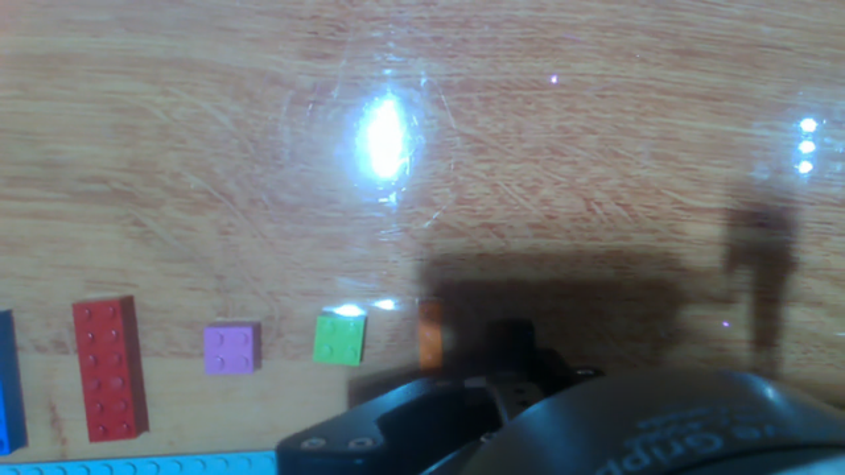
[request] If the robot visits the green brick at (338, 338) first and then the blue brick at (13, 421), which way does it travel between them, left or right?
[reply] left
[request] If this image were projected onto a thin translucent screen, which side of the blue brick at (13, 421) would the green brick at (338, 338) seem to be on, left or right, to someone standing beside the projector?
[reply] right
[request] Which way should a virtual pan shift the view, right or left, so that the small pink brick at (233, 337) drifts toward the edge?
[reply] right
